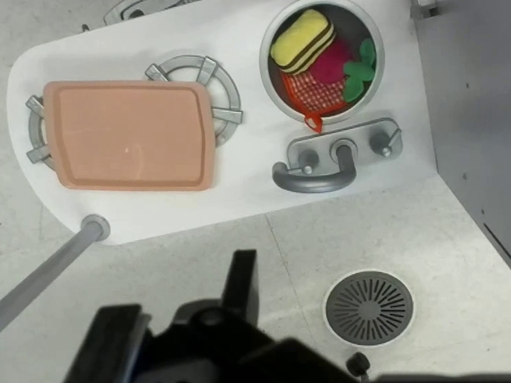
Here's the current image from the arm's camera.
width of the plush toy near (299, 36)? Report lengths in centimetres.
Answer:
Roughly 5.3 cm.
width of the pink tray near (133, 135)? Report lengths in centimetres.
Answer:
Roughly 15.0 cm.
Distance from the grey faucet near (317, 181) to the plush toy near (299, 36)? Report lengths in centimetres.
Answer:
Close to 20.9 cm.
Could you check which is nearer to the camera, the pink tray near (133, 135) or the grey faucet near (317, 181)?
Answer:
The grey faucet is nearer the lens.
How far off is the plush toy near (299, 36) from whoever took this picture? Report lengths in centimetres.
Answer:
Maybe 64.2 cm.
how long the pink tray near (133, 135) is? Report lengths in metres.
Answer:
It measures roughly 0.227 m.
